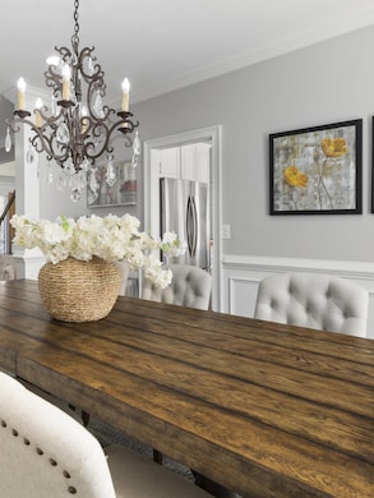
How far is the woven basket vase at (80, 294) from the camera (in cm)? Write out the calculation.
Endpoints: (38, 288), (121, 288)
True size ≈ 33.5 cm
Size in pixels = 121 - 38 = 83 px
Focal length ≈ 390 px
Distance from the camera = focal length × true size / size in pixels = 390 × 33.5 / 83 = 157.4 cm
